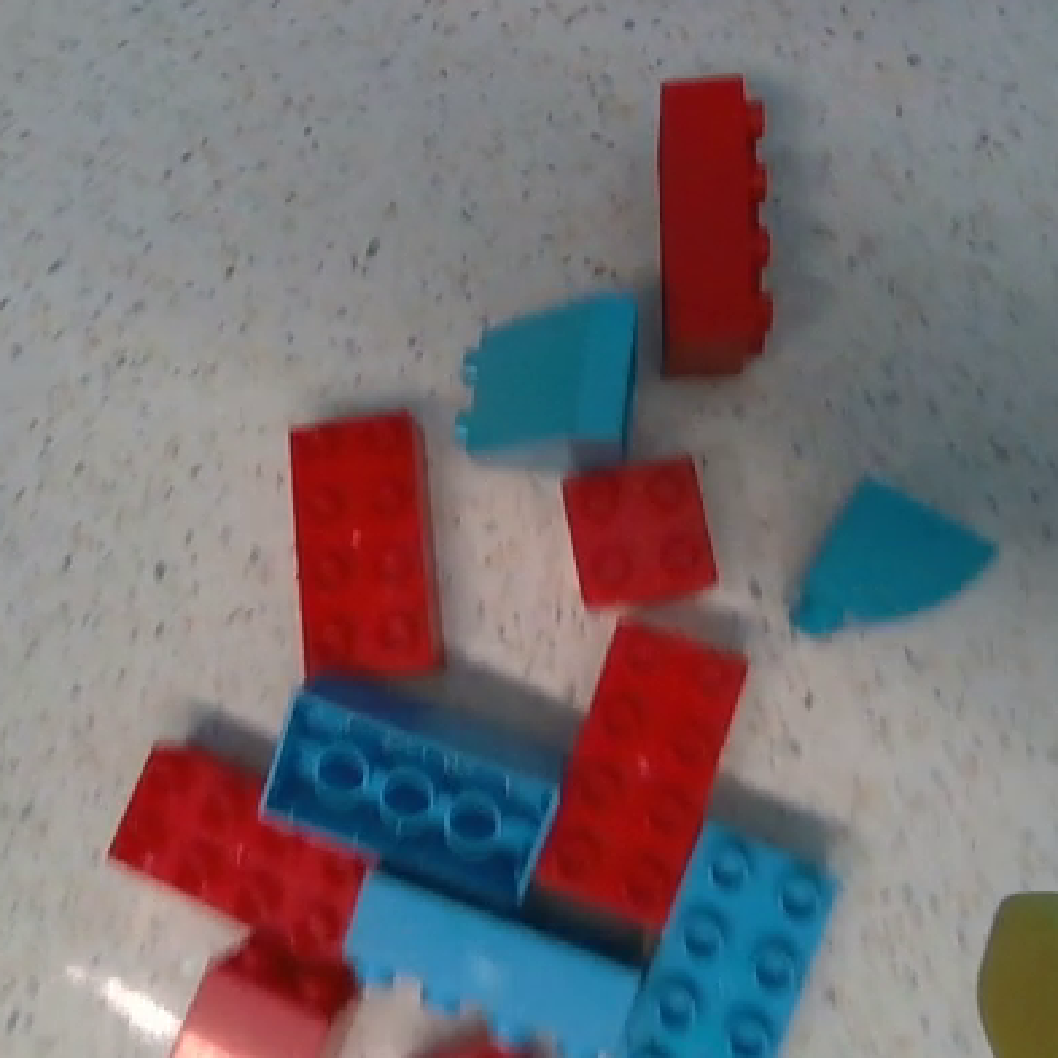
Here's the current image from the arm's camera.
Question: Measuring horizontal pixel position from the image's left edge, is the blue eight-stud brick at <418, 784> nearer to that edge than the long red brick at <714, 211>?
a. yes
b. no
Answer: a

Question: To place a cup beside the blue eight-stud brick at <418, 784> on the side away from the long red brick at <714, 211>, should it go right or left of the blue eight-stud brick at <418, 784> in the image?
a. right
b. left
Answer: b

